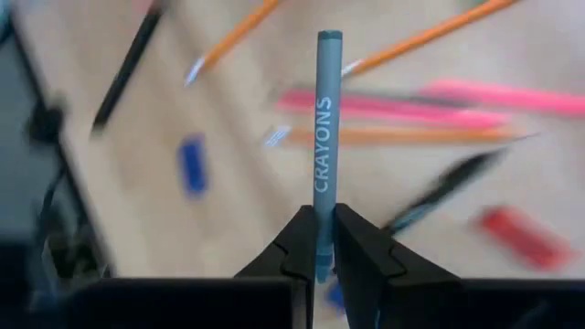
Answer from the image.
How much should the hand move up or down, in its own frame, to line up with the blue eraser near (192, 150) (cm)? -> 2.5 centimetres down
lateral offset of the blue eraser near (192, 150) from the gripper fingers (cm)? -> 10.3 centimetres to the left
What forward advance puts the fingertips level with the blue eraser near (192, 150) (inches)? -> 6.3 inches
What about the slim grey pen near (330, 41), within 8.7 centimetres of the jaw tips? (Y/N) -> Y
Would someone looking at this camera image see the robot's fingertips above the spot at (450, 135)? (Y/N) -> N
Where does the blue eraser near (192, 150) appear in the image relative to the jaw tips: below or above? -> above
